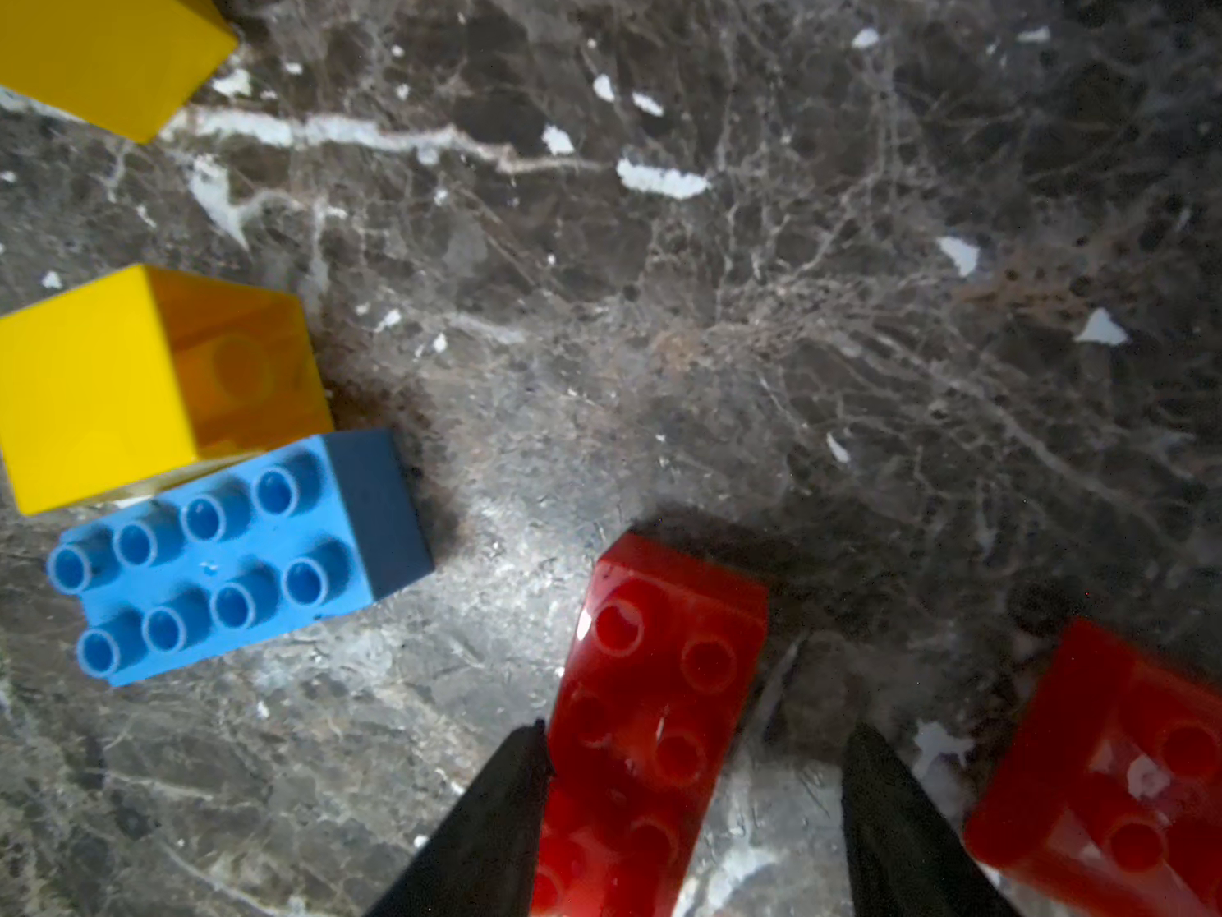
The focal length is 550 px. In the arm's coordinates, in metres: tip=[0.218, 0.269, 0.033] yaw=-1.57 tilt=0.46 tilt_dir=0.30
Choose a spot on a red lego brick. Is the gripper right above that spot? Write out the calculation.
Red lego brick: at (658, 700)
Spot straight below the gripper: (692, 753)
Offset right in the image ≈ -0.006 m
Offset up in the image ≈ 0.009 m
Image right, in the arm's axes = (cos(yaw), sin(yaw)) = (cos(-1.57), sin(-1.57)) = (0.001, -1.000)
Image up, in the arm's axes = (-sin(yaw), cos(yaw)) = (1.000, 0.001)
Move = offset right × image right + offset up × image up = -0.006 × (0.001, -1.000) + 0.009 × (1.000, 0.001) = (0.009, 0.006) m
Goal = tip + move = (0.218, 0.269) + (0.009, 0.006) = (0.227, 0.275) m
Distance to move = √(0.009² + 0.006²) = 0.011 m
Lined up (within 0.02 m)? 0.011 < 0.02, so yes
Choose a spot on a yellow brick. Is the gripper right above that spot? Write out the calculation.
Yellow brick: at (139, 384)
Spot straight below the gripper: (692, 753)
Offset right in the image ≈ -0.091 m
Offset up in the image ≈ 0.059 m
Image right, in the arm's axes = (cos(yaw), sin(yaw)) = (cos(-1.57), sin(-1.57)) = (0.001, -1.000)
Image up, in the arm's axes = (-sin(yaw), cos(yaw)) = (1.000, 0.001)
Move = offset right × image right + offset up × image up = -0.091 × (0.001, -1.000) + 0.059 × (1.000, 0.001) = (0.059, 0.091) m
Goal = tip + move = (0.218, 0.269) + (0.059, 0.091) = (0.277, 0.360) m
Distance to move = √(0.059² + 0.091²) = 0.108 m
Lined up (within 0.02 m)? 0.108 ≥ 0.02, so no
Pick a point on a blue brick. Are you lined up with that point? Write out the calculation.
Blue brick: at (241, 554)
Spot straight below the gripper: (692, 753)
Offset right in the image ≈ -0.088 m
Offset up in the image ≈ 0.029 m
Image right, in the arm's axes = (cos(yaw), sin(yaw)) = (cos(-1.57), sin(-1.57)) = (0.001, -1.000)
Image up, in the arm's axes = (-sin(yaw), cos(yaw)) = (1.000, 0.001)
Move = offset right × image right + offset up × image up = -0.088 × (0.001, -1.000) + 0.029 × (1.000, 0.001) = (0.029, 0.088) m
Goal = tip + move = (0.218, 0.269) + (0.029, 0.088) = (0.247, 0.357) m
Distance to move = √(0.029² + 0.088²) = 0.093 m
Lined up (within 0.02 m)? 0.093 ≥ 0.02, so no
